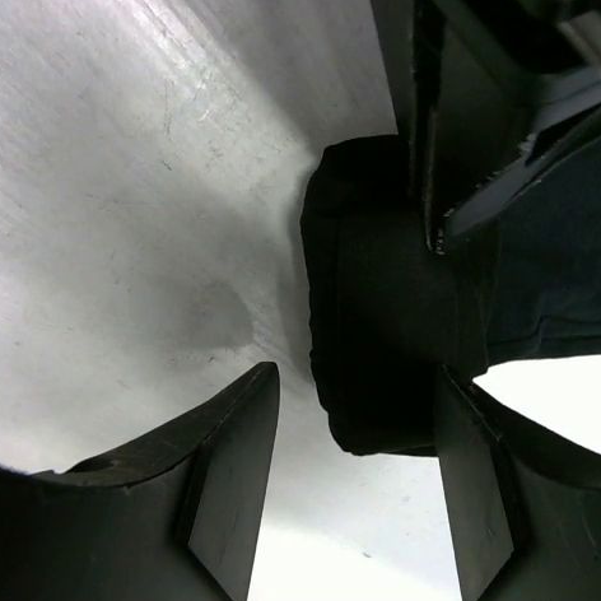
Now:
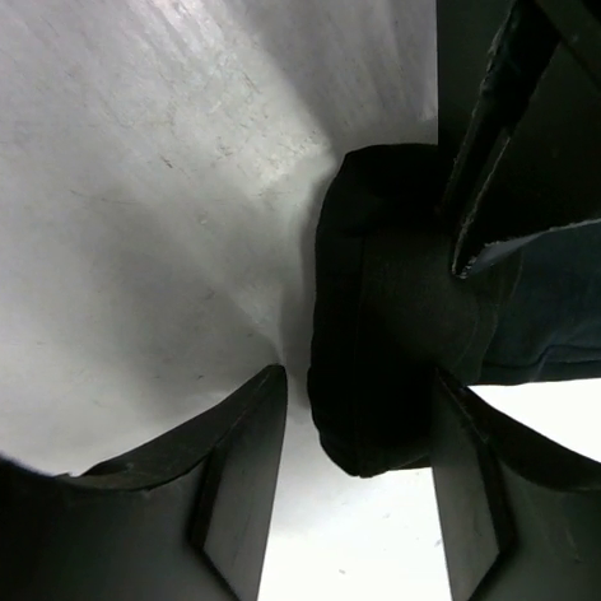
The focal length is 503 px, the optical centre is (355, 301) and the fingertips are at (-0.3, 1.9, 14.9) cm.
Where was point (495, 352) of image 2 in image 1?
[497, 329]
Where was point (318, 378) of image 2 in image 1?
[320, 359]
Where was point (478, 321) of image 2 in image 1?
[458, 293]
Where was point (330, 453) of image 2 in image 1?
[336, 436]
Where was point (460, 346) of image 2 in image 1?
[444, 317]
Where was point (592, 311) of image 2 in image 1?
[582, 285]
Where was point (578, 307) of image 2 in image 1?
[568, 282]
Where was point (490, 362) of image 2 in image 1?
[494, 341]
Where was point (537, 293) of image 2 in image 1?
[523, 266]
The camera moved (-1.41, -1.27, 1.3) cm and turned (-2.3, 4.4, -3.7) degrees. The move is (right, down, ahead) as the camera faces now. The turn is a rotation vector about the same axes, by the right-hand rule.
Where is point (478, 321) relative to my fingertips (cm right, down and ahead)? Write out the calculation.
In image 1: (458, 293)
Lens distortion: small
Corrected for the turn = (458, 293) rotated by (2.3, -4.4, 3.7) degrees = (419, 278)
Disparity in x = 419 - 478 = -59 px
Pixels from centre = 419 - 355 = 64 px
Depth = (focal length · move right - pixels from centre · move ahead) / disparity = (503 · (-1.41) - 64 · 1.3) / (-59) = (-709.23 - 83.2) / (-59) = -792.43 / (-59) = 13.4 cm
Right of the camera = (x - centre x) · depth / focal length = (478 - 355) · 13.4 / 503 = 3.3 cm
Down from the camera = (y - centre y) · depth / focal length = (321 - 301) · 13.4 / 503 = 0.5 cm
Offset = (right, down, depth) - fingertips = (3.3, 0.5, 13.4) - (-0.3, 1.9, 14.9) = (3.6, -1.4, -1.5) cm
Between the fingers? no
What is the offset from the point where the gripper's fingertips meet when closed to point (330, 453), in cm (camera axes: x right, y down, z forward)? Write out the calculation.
In image 1: (336, 436)
Lens distortion: small
Corrected for the turn = (336, 436) rotated by (2.3, -4.4, 3.7) degrees = (290, 413)
Disparity in x = 290 - 330 = -40 px
Pixels from centre = 290 - 355 = -65 px
Depth = (focal length · move right - pixels from centre · move ahead) / disparity = (503 · (-1.41) - (-65) · 1.3) / (-40) = (-709.23 - (-84.5)) / (-40) = -624.73 / (-40) = 15.6 cm
Right of the camera = (x - centre x) · depth / focal length = (330 - 355) · 15.6 / 503 = -0.8 cm
Down from the camera = (y - centre y) · depth / focal length = (453 - 301) · 15.6 / 503 = 4.7 cm
Offset = (right, down, depth) - fingertips = (-0.8, 4.7, 15.6) - (-0.3, 1.9, 14.9) = (-0.5, 2.8, 0.7) cm
Between the fingers? no
